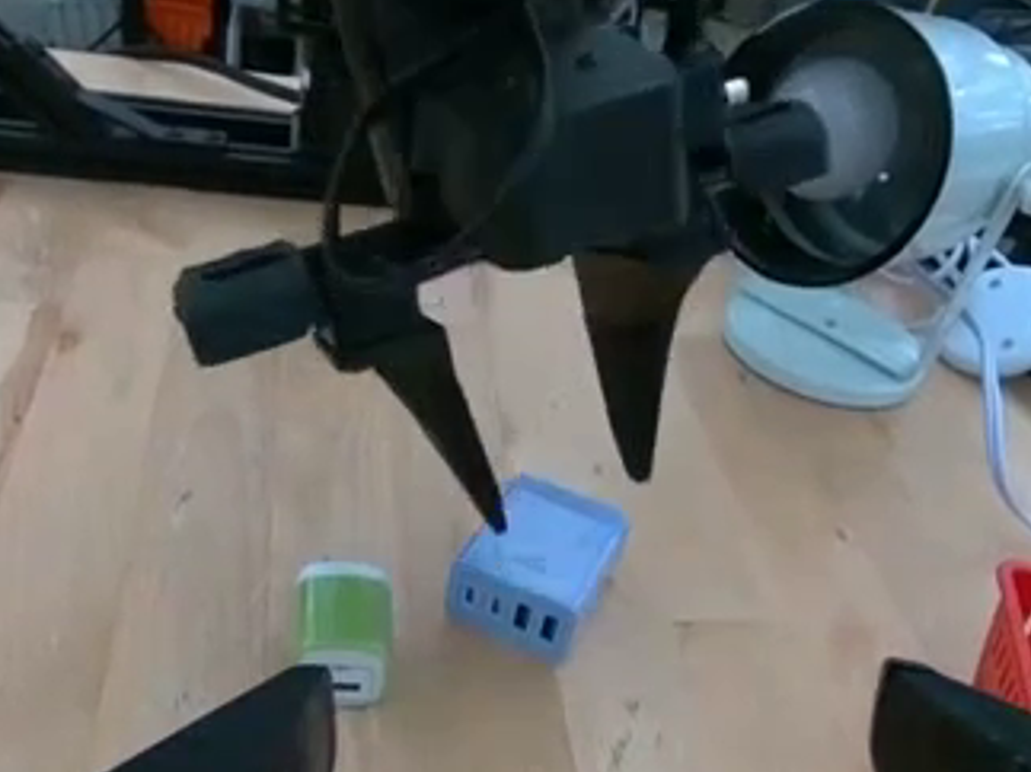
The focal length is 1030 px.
> In this image, is the blue block at (528, 582) narrower than 2 cm?
[A] No
[B] Yes
[A] No
> Depth estimate for the blue block at (528, 582), please.
[A] 32 cm
[B] 17 cm
[C] 9 cm
[A] 32 cm
